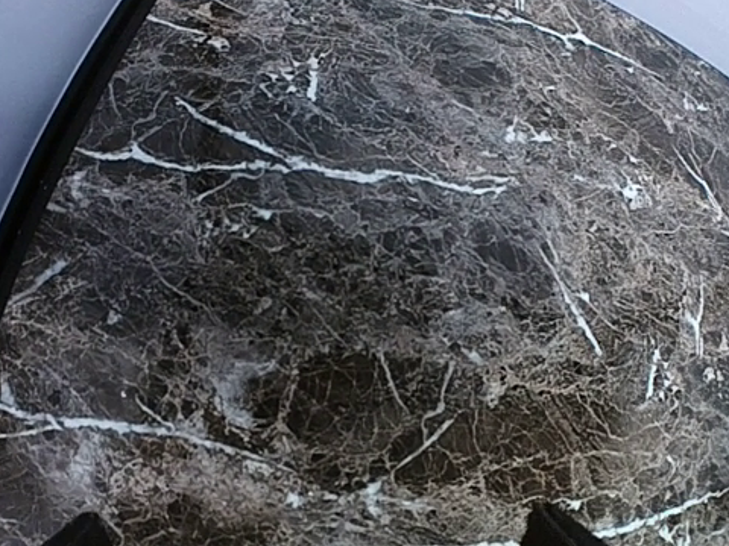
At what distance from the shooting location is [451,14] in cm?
39.2

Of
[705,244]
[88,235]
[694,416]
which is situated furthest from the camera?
[705,244]

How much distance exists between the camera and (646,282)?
36.1 cm

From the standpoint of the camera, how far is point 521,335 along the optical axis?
0.32m

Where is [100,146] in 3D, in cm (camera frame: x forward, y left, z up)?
(28.5, 16.1, 7.9)

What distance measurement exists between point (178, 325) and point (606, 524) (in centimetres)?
30.0

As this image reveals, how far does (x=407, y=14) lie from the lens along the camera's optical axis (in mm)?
379

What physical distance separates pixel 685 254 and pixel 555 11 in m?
0.25

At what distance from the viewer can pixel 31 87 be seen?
10.23 inches

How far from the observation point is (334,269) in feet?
0.99

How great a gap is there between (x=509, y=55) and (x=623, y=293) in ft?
0.68

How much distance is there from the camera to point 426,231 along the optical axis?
32.3cm

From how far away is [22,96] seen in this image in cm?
25.3

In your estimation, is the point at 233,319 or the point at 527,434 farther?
the point at 527,434

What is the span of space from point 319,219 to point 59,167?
6.53 inches

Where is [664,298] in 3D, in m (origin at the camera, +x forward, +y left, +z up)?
(0.362, -0.235, -0.020)

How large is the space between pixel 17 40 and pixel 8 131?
0.183 feet

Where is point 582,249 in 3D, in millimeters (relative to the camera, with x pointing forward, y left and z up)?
(352, -156, 16)

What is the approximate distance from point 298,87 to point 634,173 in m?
0.28

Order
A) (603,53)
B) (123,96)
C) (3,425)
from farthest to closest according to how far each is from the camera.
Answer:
(603,53)
(123,96)
(3,425)

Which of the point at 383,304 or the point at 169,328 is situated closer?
the point at 169,328

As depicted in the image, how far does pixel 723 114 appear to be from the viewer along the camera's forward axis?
1.541 ft
